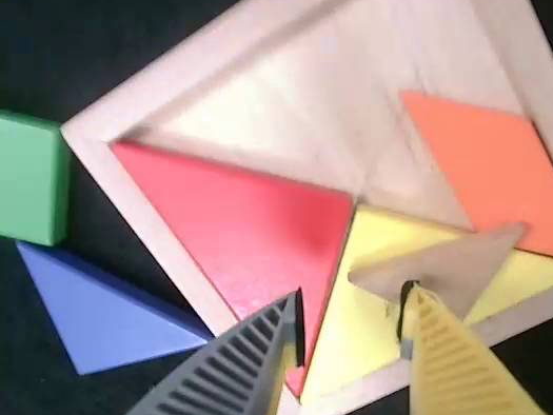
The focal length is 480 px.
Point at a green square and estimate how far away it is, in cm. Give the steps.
Location: (32, 176)
Endpoints: (35, 118), (35, 242)
Size in the image = 242 - 118 = 124 px
Physical size: about 3.5 cm
Depth = focal length * physical size / size in the image = 480 * 3.5 / 124 = 13.5 cm
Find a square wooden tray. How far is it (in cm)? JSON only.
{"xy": [317, 103], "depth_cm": 13.3}
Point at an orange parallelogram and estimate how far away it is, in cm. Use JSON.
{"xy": [495, 171], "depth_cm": 13.6}
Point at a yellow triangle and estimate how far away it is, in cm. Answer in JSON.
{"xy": [363, 323], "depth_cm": 14.8}
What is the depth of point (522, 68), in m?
0.127
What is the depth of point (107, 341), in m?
0.147
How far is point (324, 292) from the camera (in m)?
0.145
